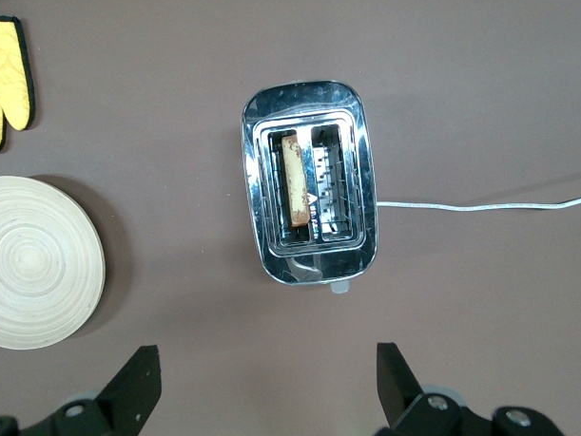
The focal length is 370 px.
The plate at (33, 263) is how far from the camera? About 64.6 cm
Roughly how far is the toast at (295, 177) from the toaster at (357, 187) in the actual scene? About 7.7 cm
Which one is more distant from the lens: the toast at (295, 177) or the spot at pixel (87, 259)? The spot at pixel (87, 259)
Give me the range from the camera to the spot at pixel (259, 158). About 45.2 cm
